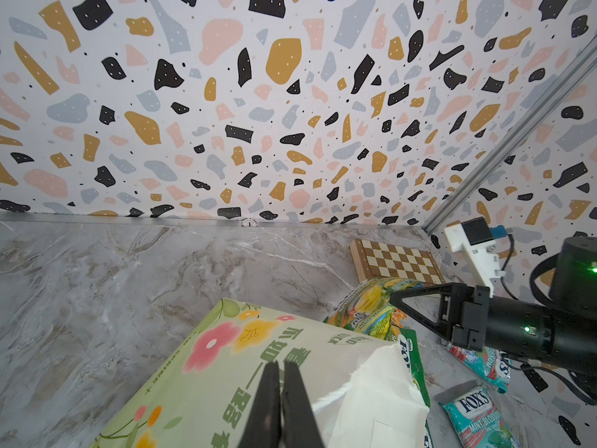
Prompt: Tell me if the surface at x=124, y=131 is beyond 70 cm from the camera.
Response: Nope

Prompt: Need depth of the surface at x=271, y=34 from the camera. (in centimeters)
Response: 38.7 cm

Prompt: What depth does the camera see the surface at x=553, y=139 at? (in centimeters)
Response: 62.6 cm

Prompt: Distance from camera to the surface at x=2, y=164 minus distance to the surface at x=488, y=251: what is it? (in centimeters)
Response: 7.2 cm

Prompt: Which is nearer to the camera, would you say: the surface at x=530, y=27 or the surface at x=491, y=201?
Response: The surface at x=530, y=27

